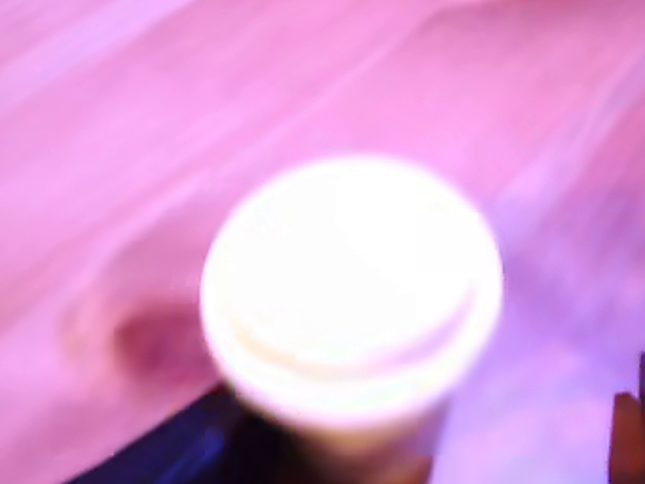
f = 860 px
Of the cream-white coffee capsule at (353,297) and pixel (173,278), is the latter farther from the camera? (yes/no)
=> Yes
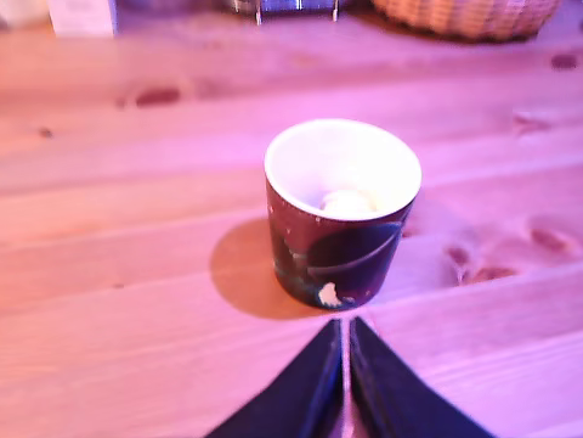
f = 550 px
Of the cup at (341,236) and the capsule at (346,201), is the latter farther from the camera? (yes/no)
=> Yes
